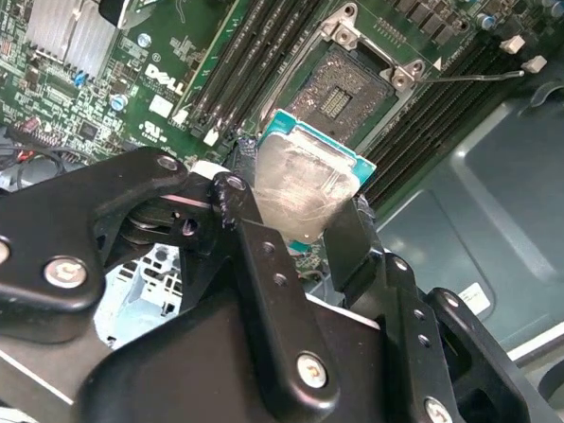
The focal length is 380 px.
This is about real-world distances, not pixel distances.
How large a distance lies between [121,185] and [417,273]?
208 millimetres

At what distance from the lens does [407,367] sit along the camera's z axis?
0.075 m

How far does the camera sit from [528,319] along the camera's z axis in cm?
17.0

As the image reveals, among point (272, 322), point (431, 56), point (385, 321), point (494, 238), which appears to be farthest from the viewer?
point (431, 56)

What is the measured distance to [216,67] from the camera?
232 millimetres

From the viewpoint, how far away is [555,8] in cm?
21.4

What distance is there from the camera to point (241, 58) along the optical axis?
0.230 meters

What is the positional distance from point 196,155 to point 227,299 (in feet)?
0.691

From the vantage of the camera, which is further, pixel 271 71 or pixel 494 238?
pixel 271 71

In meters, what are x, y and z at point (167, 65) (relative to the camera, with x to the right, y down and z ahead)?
(-0.072, -0.092, 0.235)

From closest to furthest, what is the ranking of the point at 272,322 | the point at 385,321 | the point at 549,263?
the point at 272,322
the point at 385,321
the point at 549,263

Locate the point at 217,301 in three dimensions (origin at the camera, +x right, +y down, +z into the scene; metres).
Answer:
(-0.013, 0.018, 0.076)

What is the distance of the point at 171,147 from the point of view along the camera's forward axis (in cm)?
26.8

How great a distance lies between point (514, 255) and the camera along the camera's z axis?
0.194 meters

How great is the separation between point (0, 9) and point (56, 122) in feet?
0.232

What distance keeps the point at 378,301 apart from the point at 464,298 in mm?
127

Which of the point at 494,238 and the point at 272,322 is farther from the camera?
the point at 494,238

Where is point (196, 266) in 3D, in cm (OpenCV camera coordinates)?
(-2.4, 1.6, 10.7)

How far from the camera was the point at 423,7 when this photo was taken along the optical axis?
213mm

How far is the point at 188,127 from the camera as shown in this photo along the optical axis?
25.9 cm

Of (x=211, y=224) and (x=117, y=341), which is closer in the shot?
(x=211, y=224)

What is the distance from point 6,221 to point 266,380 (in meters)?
0.051

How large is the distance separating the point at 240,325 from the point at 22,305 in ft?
0.119
